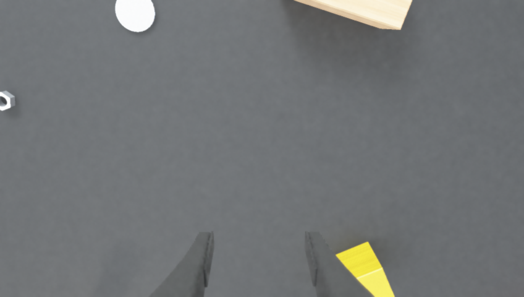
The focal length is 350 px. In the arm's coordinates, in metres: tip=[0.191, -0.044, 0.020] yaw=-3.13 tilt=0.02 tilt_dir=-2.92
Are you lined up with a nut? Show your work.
Nut: pixel (8, 99)
Spot straight below the gripper: (252, 140)
Offset right in the image ≈ -0.145 m
Offset up in the image ≈ 0.029 m
Image right, in the arm's axes = (cos(yaw), sin(yaw)) = (cos(-3.13), sin(-3.13)) = (-1.000, -0.012)
Image up, in the arm's axes = (-sin(yaw), cos(yaw)) = (0.012, -1.000)
Move = offset right × image right + offset up × image up = -0.145 × (-1.000, -0.012) + 0.029 × (0.012, -1.000) = (0.145, -0.027) m
Goal = tip + move = (0.191, -0.044) + (0.145, -0.027) = (0.336, -0.071) m
Length of the move = √(0.145² + (-0.027)²) = 0.147 m
Lined up (within 0.02 m)? 0.147 ≥ 0.02, so no
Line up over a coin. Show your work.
Coin: pixel (135, 14)
Spot straight below the gripper: (252, 140)
Offset right in the image ≈ -0.066 m
Offset up in the image ≈ 0.077 m
Image right, in the arm's axes = (cos(yaw), sin(yaw)) = (cos(-3.13), sin(-3.13)) = (-1.000, -0.012)
Image up, in the arm's axes = (-sin(yaw), cos(yaw)) = (0.012, -1.000)
Move = offset right × image right + offset up × image up = -0.066 × (-1.000, -0.012) + 0.077 × (0.012, -1.000) = (0.067, -0.076) m
Goal = tip + move = (0.191, -0.044) + (0.067, -0.076) = (0.258, -0.120) m
Length of the move = √(0.067² + (-0.076)²) = 0.101 m
Lined up to begin with (within 0.02 m)? 0.101 ≥ 0.02, so no
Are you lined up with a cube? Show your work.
Cube: pixel (366, 269)
Spot straight below the gripper: (252, 140)
Offset right in the image ≈ 0.076 m
Offset up in the image ≈ -0.084 m
Image right, in the arm's axes = (cos(yaw), sin(yaw)) = (cos(-3.13), sin(-3.13)) = (-1.000, -0.012)
Image up, in the arm's axes = (-sin(yaw), cos(yaw)) = (0.012, -1.000)
Move = offset right × image right + offset up × image up = 0.076 × (-1.000, -0.012) + (-0.084) × (0.012, -1.000) = (-0.077, 0.083) m
Goal = tip + move = (0.191, -0.044) + (-0.077, 0.083) = (0.114, 0.039) m
Length of the move = √((-0.077)² + 0.083²) = 0.113 m
Lined up (within 0.02 m)? 0.113 ≥ 0.02, so no
